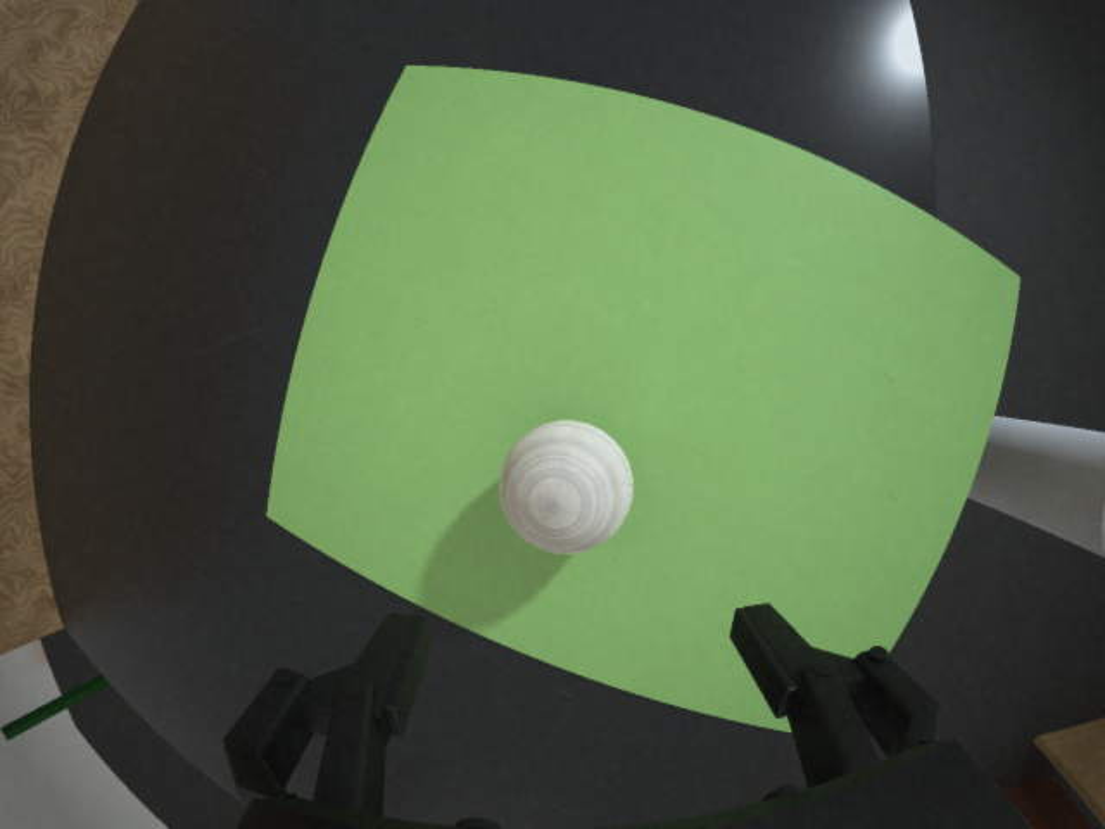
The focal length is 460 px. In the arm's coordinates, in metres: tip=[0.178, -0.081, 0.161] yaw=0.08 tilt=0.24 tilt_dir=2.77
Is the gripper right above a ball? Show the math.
Ball: pixel (565, 487)
Where the gripper would land: (609, 529)
Error right in the image: about -0.017 m
Error up in the image: about 0.019 m
Image right, in the arm's axes = (cos(yaw), sin(yaw)) = (cos(0.08), sin(0.08)) = (0.997, 0.080)
Image up, in the arm's axes = (-sin(yaw), cos(yaw)) = (-0.080, 0.997)
Move = error right * image right + error up * image up = -0.017 * (0.997, 0.080) + 0.019 * (-0.080, 0.997) = (-0.018, 0.018) m
New position = tip + move = (0.178, -0.081) + (-0.018, 0.018) = (0.160, -0.063) m
Length of the move = sqrt((-0.018)^2 + 0.018^2) = 0.025 m
Lined up (within 0.02 m)? 0.025 >= 0.02, so no
